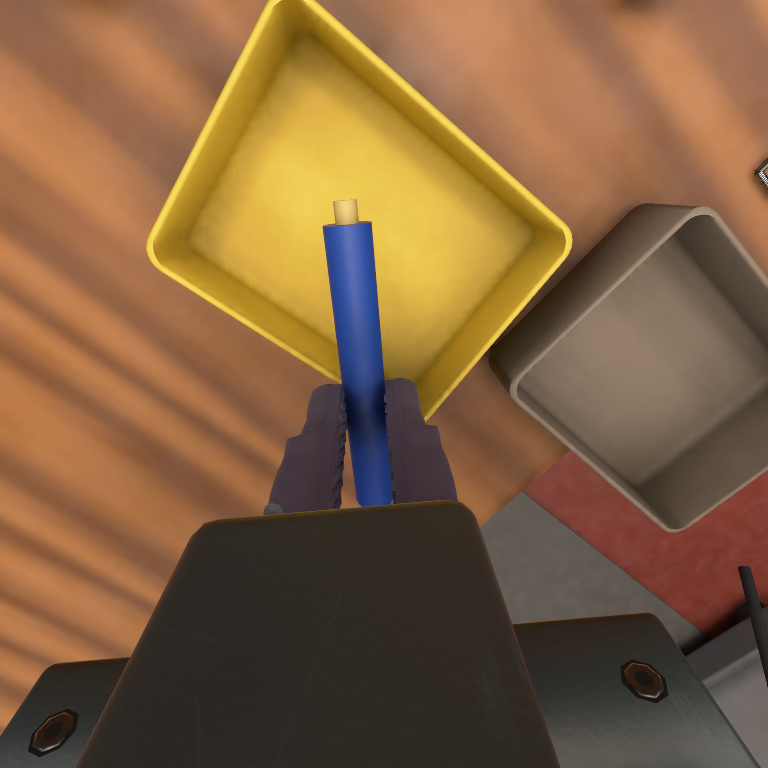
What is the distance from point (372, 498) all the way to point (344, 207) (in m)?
0.108

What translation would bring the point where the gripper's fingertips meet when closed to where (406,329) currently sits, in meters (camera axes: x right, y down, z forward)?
(0.019, -0.035, 0.069)

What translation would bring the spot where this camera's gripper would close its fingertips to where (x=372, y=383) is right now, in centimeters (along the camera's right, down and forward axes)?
(0.3, -0.7, -0.9)

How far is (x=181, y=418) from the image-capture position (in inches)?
10.09

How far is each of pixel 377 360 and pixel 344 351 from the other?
12mm

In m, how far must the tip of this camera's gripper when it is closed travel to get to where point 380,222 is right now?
0.096

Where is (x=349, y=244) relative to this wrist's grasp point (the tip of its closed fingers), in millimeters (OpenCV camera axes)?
(-4, -50, -29)

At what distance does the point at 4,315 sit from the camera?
0.229m

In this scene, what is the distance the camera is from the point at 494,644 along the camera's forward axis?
0.111 ft

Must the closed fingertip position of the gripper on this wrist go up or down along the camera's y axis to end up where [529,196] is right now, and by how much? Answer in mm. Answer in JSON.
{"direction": "up", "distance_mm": 79}

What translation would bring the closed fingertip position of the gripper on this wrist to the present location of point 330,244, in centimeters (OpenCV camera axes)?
(-1.0, -5.1, -2.6)

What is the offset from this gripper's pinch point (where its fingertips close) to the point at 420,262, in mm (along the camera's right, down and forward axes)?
(25, -67, 55)

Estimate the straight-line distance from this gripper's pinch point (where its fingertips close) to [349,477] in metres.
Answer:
0.121

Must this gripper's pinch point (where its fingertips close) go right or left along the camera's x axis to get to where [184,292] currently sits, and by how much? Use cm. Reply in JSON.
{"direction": "left", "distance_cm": 9.4}

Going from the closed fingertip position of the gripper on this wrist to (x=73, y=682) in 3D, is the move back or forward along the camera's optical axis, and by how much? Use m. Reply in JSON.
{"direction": "back", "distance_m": 0.112}

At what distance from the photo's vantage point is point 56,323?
0.760 ft

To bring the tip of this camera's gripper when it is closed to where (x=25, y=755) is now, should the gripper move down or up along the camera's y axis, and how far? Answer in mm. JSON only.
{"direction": "down", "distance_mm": 34}

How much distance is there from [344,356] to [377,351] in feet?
0.038

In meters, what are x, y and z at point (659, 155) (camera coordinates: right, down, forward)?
(0.129, -0.107, 0.211)

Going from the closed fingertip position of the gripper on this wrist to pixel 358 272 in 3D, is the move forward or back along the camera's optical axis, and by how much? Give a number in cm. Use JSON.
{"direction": "back", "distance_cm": 2.5}
